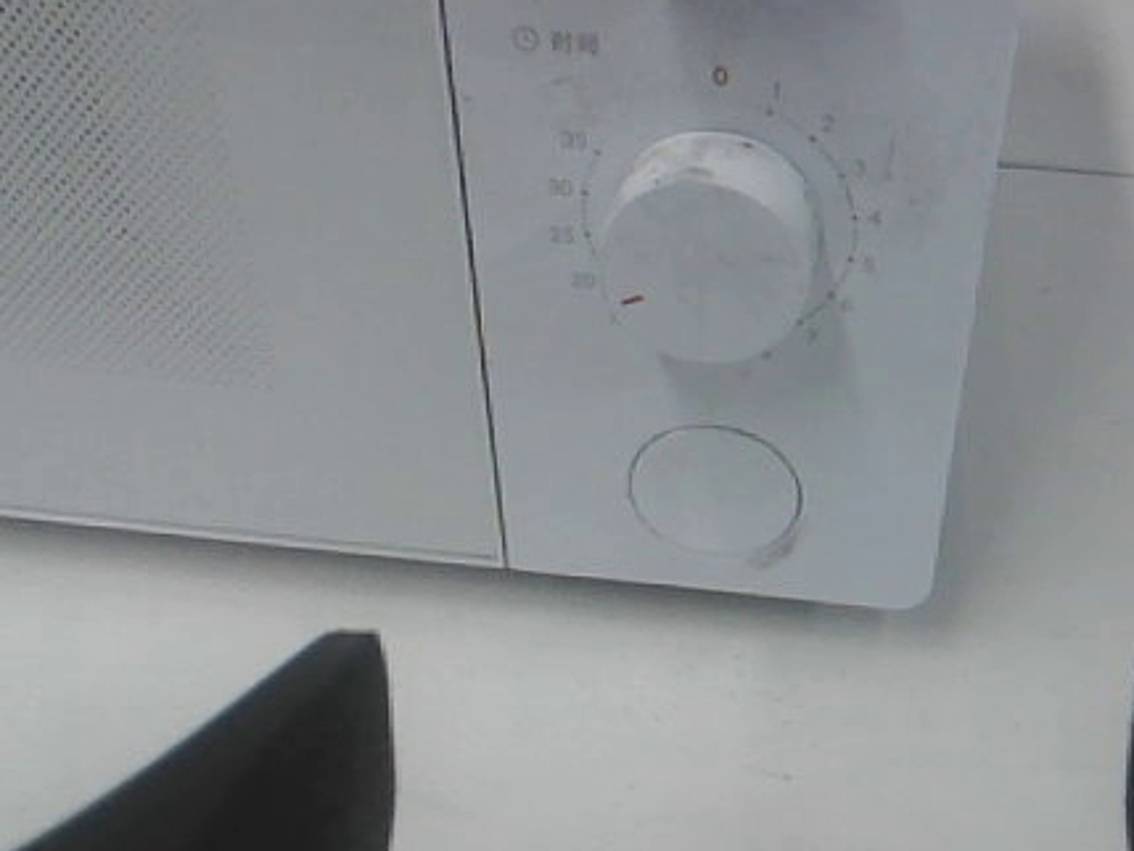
If the robot picked up the microwave near (477, 181), it would carry it to the button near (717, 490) by moving it to the right in the frame.
The way the microwave near (477, 181) must go, vertically in the frame, to land at the button is down.
